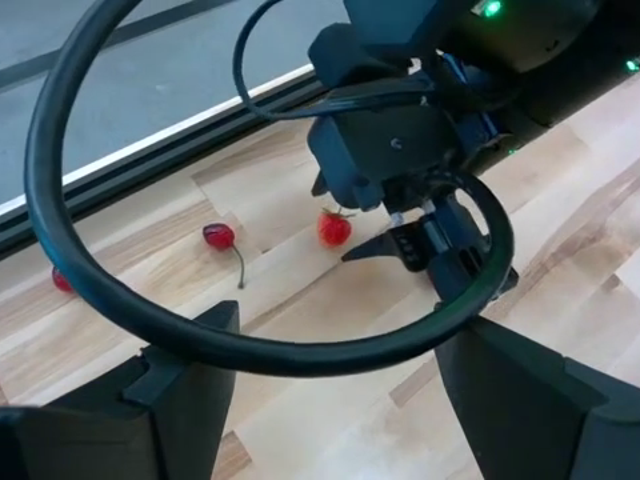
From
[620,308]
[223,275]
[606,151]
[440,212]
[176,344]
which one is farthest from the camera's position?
[606,151]

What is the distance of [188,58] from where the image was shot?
1.508 metres

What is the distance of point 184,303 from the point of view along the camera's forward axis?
0.975 feet

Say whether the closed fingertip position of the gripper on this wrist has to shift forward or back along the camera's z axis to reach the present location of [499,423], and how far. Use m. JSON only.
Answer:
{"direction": "back", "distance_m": 0.031}

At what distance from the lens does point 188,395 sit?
6.9 centimetres

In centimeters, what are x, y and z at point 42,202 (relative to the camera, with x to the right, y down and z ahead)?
(-5.1, -0.7, 7.6)

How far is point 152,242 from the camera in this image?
312mm

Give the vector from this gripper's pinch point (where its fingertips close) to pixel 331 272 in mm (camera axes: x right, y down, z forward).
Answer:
(4, 4, 216)

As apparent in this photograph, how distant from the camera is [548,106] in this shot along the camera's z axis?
19.8cm

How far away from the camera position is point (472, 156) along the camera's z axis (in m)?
0.216

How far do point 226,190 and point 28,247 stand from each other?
5.79 inches

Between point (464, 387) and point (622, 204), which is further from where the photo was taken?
point (622, 204)

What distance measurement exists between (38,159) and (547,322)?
356mm

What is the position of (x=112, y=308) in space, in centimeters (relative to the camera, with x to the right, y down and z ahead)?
(-3.6, 1.2, 7.3)

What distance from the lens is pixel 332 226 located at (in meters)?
0.330

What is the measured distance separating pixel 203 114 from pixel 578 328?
0.346 meters

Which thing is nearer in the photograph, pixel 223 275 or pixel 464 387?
pixel 464 387

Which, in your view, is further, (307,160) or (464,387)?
(307,160)

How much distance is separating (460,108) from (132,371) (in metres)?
0.188

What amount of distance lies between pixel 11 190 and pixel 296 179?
1195 mm

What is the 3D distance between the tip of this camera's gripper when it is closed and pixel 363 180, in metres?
0.091

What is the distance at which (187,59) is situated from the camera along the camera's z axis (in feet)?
4.935

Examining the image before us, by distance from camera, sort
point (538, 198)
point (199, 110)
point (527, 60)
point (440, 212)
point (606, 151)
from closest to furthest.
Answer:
1. point (527, 60)
2. point (440, 212)
3. point (538, 198)
4. point (606, 151)
5. point (199, 110)

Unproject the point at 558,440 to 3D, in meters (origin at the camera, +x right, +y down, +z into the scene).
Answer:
(0.035, 0.029, 0.064)

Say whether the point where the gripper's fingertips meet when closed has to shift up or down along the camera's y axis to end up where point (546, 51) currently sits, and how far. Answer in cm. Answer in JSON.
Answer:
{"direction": "up", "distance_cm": 9.2}

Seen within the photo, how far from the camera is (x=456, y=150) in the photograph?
21.0 centimetres

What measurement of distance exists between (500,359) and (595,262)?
1.166ft
